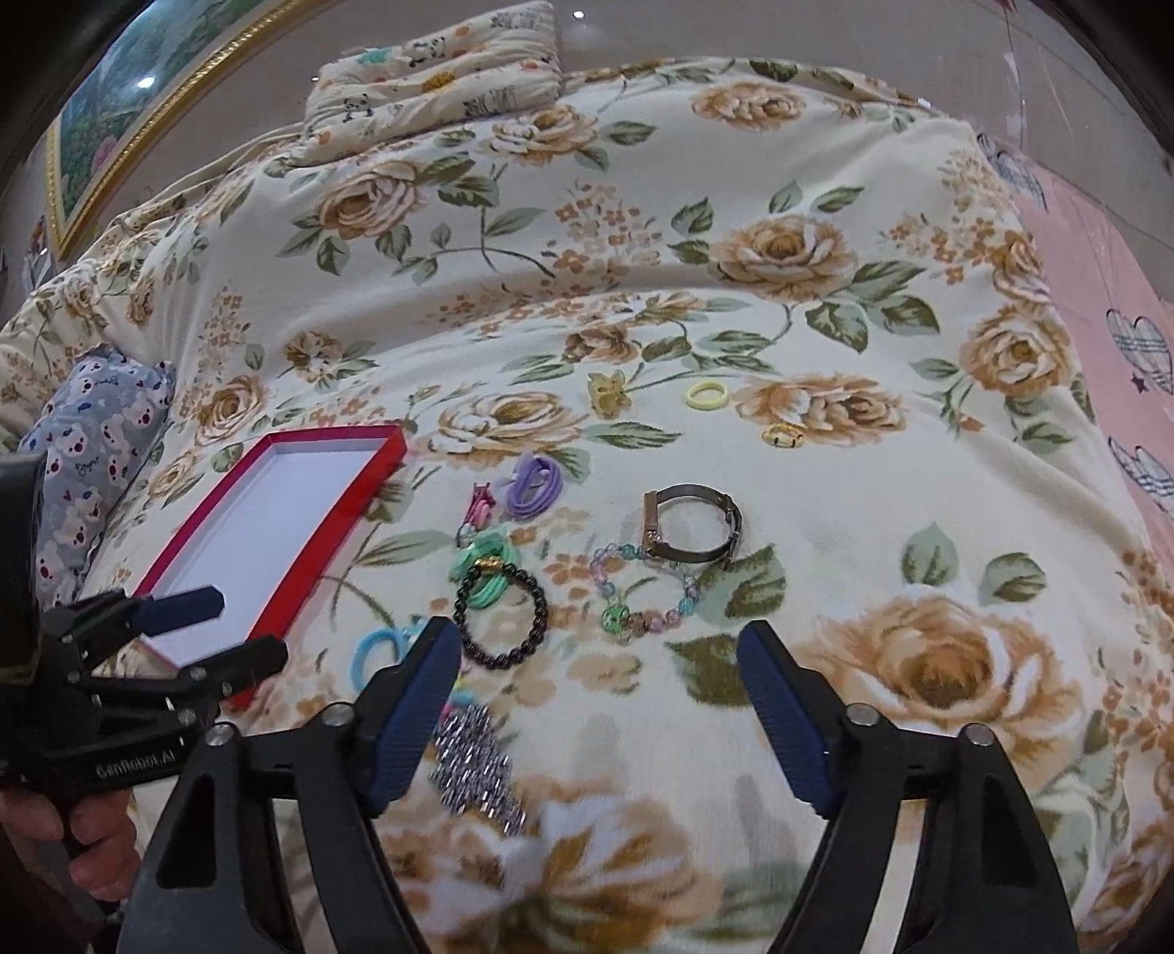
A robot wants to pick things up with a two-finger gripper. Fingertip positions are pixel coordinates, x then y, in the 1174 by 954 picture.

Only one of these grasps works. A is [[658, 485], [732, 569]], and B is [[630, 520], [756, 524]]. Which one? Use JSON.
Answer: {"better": "B", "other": "slips"}

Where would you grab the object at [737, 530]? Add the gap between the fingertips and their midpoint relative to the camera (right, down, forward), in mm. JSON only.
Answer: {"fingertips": [[627, 520], [758, 521]], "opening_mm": 81, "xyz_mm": [59, 11, 270]}

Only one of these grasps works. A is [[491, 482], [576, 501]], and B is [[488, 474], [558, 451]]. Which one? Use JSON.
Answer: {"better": "A", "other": "slips"}

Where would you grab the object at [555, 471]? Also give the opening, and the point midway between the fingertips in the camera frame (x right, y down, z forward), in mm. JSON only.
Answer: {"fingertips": [[497, 499], [570, 471]], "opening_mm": 55, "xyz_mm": [-43, -13, 315]}

